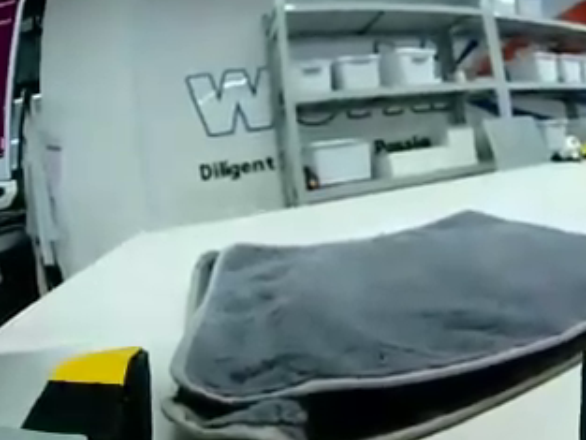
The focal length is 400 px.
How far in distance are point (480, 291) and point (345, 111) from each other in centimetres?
279.7

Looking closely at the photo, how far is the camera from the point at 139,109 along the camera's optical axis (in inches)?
101.20

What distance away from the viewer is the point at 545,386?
14.3 centimetres

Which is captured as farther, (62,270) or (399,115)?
(399,115)

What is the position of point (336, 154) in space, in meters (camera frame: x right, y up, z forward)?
(0.271, 0.416, 2.494)

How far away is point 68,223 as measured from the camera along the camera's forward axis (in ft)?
7.80

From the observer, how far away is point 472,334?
17.8 centimetres

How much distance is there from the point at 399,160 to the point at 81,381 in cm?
257.9

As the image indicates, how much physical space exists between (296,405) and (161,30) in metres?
2.99

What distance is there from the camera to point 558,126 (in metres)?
2.64

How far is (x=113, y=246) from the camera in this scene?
2.47 m

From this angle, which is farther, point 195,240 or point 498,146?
point 498,146

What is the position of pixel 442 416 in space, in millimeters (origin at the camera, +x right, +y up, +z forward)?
(59, -85, 144)

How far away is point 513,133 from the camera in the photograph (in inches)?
86.60

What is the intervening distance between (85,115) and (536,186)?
260.1 cm

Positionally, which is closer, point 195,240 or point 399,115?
point 195,240

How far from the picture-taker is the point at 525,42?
3022 millimetres

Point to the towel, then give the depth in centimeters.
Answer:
[414, 322], 20.5 centimeters
